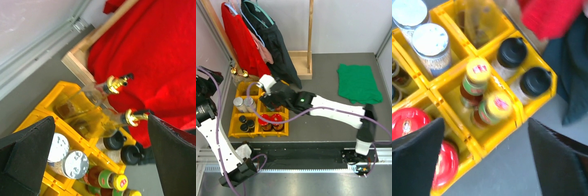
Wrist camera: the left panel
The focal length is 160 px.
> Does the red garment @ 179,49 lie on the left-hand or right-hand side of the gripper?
right
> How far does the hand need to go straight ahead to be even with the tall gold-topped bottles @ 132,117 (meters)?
0.086 meters
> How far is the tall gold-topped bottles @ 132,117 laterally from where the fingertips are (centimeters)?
right by 6.0 centimeters
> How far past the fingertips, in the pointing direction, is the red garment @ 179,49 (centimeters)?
21.9 centimeters
